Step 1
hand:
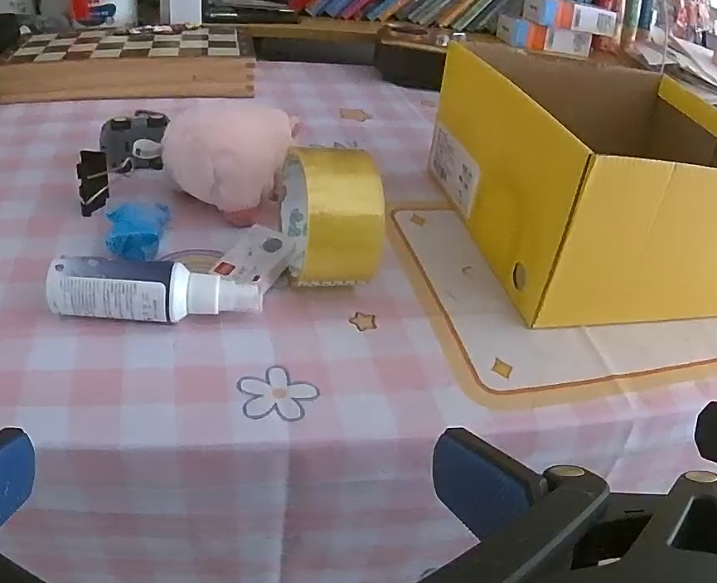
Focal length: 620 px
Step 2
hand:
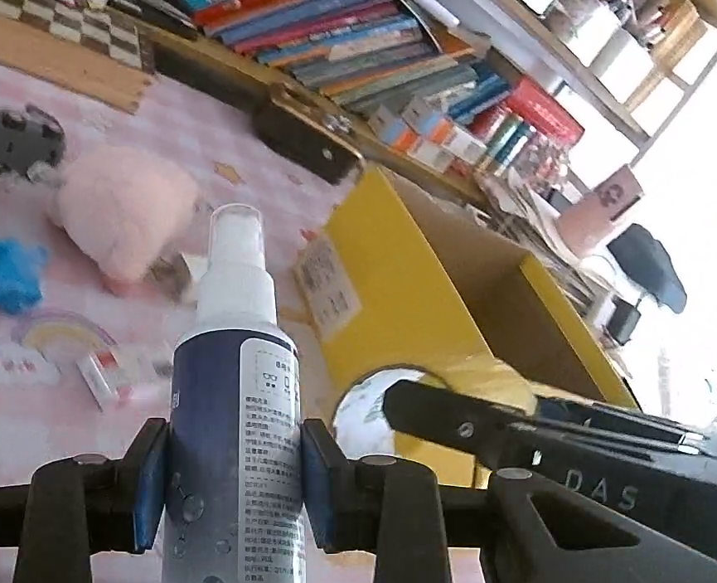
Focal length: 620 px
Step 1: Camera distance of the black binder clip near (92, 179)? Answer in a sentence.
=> The camera sees the black binder clip near (92, 179) at a depth of 40 centimetres.
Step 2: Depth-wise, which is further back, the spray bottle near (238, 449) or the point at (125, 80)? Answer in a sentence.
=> Between the spray bottle near (238, 449) and the point at (125, 80), the object deeper in the scene is the point at (125, 80).
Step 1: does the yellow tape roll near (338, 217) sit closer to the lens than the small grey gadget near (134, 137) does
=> yes
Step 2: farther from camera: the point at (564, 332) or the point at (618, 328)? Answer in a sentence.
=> When the point at (564, 332) and the point at (618, 328) are compared by camera distance, the farther is the point at (618, 328).
